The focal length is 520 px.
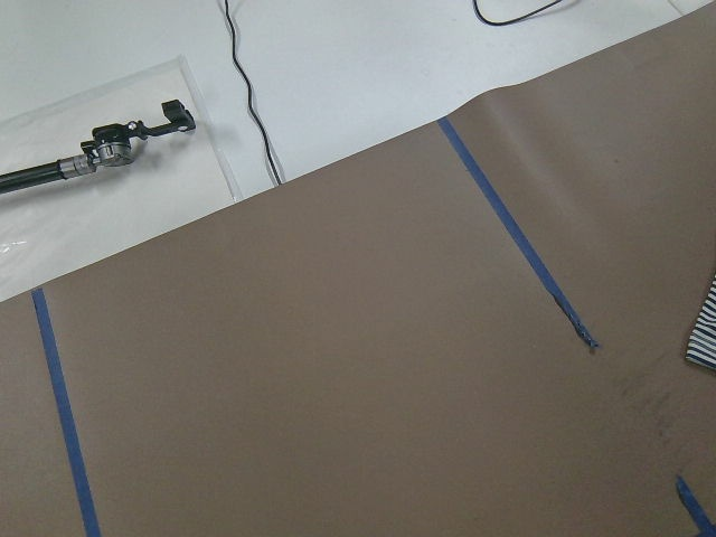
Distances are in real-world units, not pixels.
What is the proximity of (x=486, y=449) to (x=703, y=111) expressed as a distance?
385mm

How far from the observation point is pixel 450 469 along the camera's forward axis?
39.0 centimetres

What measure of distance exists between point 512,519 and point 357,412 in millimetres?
136

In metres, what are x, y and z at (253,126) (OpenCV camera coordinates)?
(-0.129, -0.178, 0.640)

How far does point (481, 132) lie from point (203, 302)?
303mm

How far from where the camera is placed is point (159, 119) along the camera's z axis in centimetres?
64.9

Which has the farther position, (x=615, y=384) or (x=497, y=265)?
(x=497, y=265)

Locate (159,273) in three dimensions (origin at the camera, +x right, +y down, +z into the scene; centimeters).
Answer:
(-17.7, 0.2, 46.2)

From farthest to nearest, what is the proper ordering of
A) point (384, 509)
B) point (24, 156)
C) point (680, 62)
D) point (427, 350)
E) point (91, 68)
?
point (91, 68) → point (24, 156) → point (680, 62) → point (427, 350) → point (384, 509)

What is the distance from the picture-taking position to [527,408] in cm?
40.3

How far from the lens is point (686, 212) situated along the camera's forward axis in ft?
1.505

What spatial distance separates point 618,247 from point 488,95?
0.192 meters

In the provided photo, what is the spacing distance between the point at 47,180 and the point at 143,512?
0.401m

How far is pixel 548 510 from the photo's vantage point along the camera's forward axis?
1.235 feet

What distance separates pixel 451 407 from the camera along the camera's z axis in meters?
0.407

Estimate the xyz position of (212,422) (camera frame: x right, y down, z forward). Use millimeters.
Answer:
(-116, 119, 412)

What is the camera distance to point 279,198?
483mm

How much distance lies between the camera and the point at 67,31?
70.8 cm

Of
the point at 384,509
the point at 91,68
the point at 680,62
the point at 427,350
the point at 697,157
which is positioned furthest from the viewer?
the point at 91,68

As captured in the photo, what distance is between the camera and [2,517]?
392 millimetres

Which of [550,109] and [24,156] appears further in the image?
[24,156]

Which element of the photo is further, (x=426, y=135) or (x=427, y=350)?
(x=426, y=135)

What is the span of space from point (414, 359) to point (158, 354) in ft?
0.699
